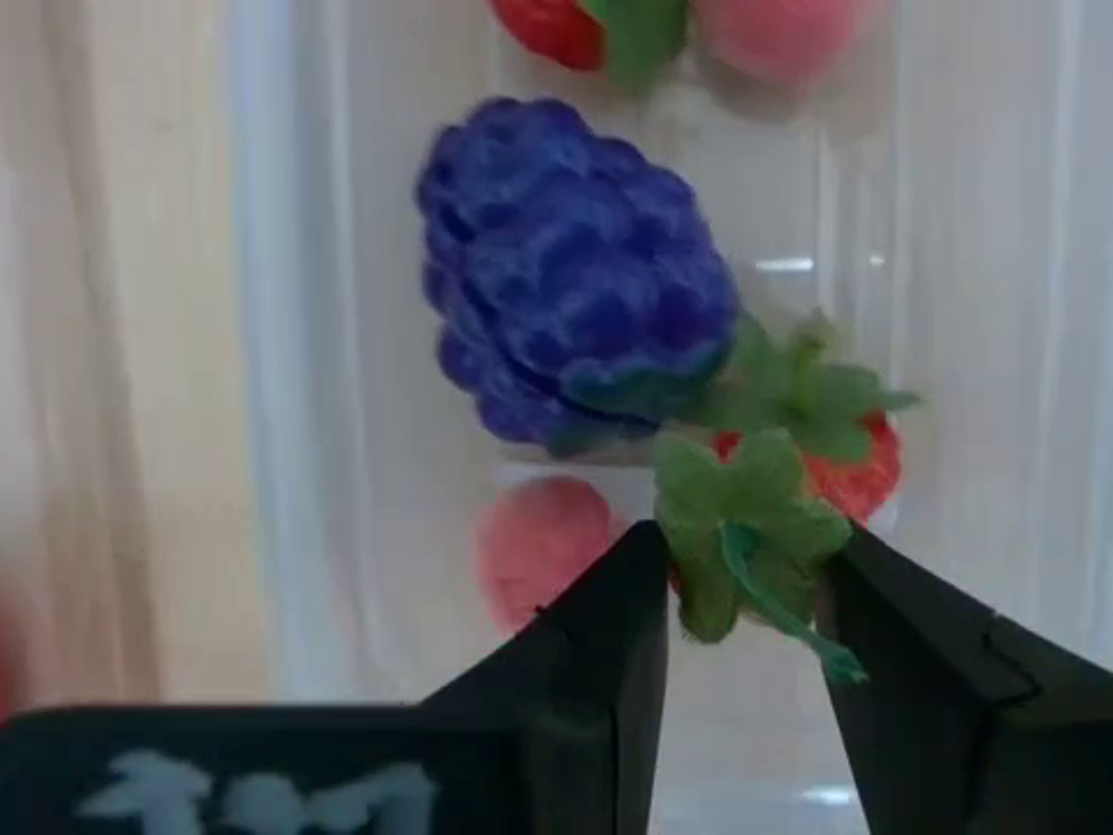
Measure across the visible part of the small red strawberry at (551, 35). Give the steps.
Actual size ≈ 1.5 cm
Opposite edges: (513, 35), (601, 35)
Size in pixels = 601 - 513 = 88 px
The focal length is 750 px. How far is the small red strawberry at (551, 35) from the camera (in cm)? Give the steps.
Distance = focal length · actual size / size in pixels = 750 · 1.5 / 88 = 12.8 cm
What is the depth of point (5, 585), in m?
0.166
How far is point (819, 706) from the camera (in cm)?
16.3
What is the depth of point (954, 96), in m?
0.145
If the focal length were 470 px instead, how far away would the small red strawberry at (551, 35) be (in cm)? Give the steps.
Distance = focal length · actual size / size in pixels = 470 · 1.5 / 88 = 8.0 cm
